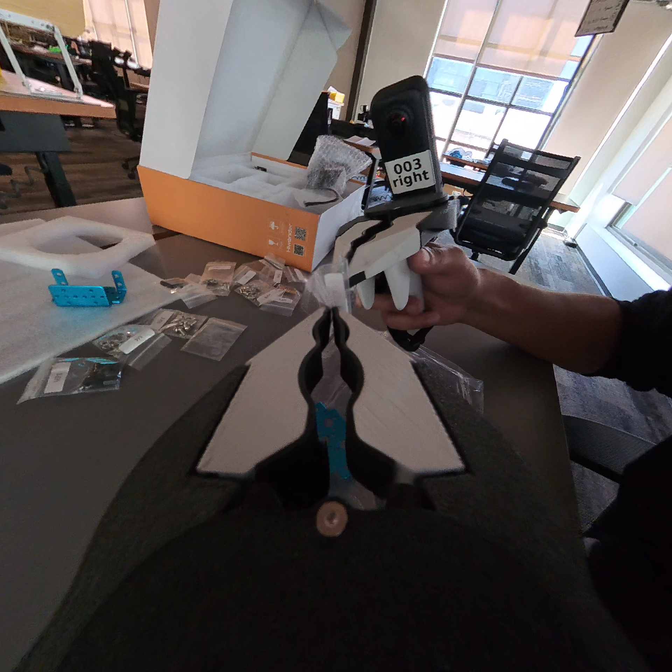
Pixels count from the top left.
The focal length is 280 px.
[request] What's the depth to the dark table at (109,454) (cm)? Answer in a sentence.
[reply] The camera sees the dark table at (109,454) at a depth of 19.0 centimetres.
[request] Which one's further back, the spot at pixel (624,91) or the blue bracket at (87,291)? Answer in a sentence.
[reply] Depth comparison of the spot at pixel (624,91) and the blue bracket at (87,291): the farther is the spot at pixel (624,91).
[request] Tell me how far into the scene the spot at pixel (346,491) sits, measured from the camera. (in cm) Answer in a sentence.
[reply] Relative to the camera, the spot at pixel (346,491) sits at a depth of 20.0 centimetres.
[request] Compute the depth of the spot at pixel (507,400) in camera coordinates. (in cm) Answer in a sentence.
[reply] Relative to the camera, the spot at pixel (507,400) sits at a depth of 30.5 centimetres.
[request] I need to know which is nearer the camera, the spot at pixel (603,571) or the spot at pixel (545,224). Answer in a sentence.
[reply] Between the spot at pixel (603,571) and the spot at pixel (545,224), the one more in the foreground is the spot at pixel (603,571).
